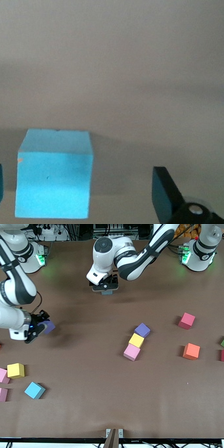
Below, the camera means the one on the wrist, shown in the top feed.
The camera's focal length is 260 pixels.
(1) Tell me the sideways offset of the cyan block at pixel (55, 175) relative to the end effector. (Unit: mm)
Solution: Left: 21 mm.
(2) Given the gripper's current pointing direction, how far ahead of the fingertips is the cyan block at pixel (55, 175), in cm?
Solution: 3.9 cm.
